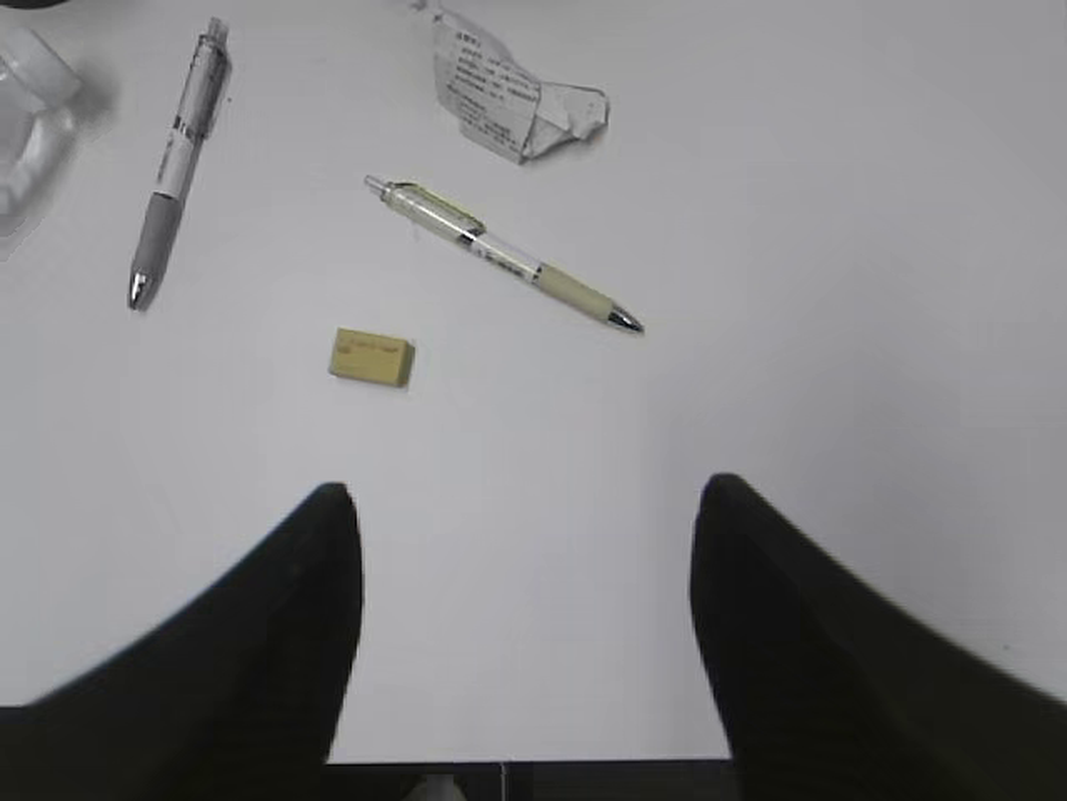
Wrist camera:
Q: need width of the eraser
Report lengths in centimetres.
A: 2.0 centimetres
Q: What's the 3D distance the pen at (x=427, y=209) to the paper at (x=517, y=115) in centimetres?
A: 5.9 centimetres
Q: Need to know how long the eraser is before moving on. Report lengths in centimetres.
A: 3.4 centimetres
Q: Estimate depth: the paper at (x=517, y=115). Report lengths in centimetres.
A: 37.0 centimetres
